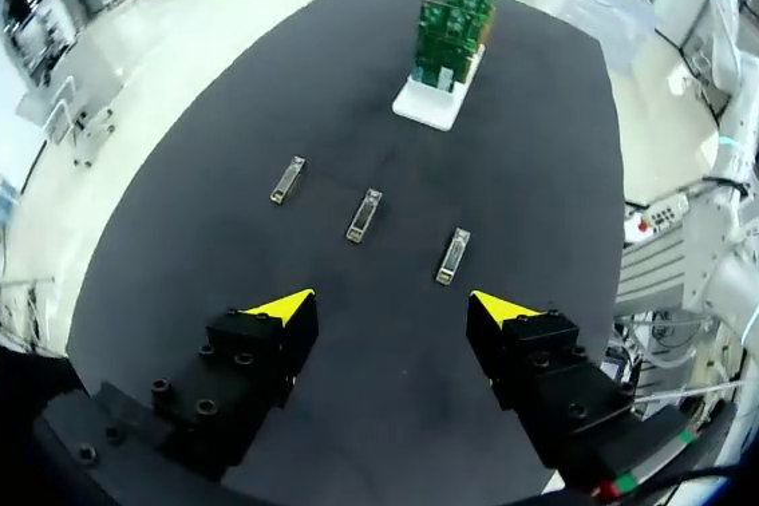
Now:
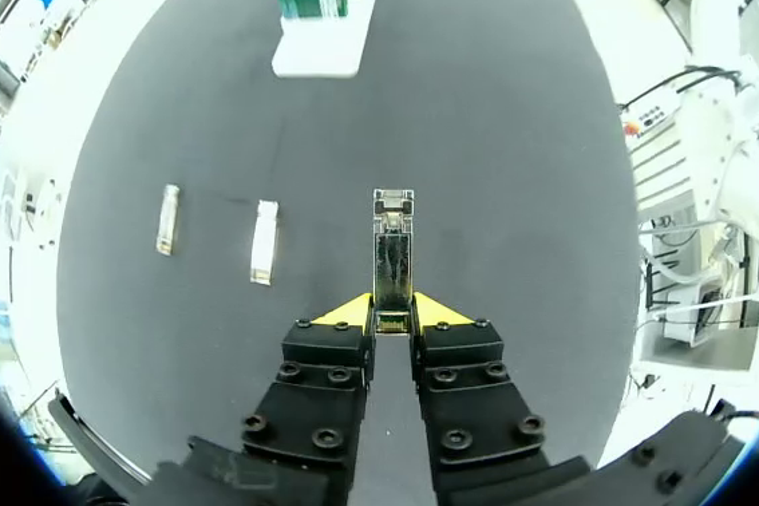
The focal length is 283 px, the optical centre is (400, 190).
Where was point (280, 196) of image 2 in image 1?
[383, 191]
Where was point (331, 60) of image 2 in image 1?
[434, 116]
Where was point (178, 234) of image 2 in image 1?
[292, 192]
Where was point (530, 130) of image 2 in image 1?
[552, 199]
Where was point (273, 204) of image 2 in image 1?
[379, 193]
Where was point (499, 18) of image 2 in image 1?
[553, 115]
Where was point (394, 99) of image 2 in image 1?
[469, 155]
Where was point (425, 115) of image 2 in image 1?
[486, 171]
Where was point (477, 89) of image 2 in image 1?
[524, 163]
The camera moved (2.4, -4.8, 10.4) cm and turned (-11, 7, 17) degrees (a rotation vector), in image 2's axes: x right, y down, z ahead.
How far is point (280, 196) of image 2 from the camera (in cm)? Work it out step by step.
Match in image 1: (383, 191)
Lens distortion: too large to triangulate
Estimated depth ~ 19.4 cm
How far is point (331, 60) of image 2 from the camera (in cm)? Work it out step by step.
Match in image 1: (434, 116)
Lens distortion: too large to triangulate
Estimated depth ~ 22.5 cm
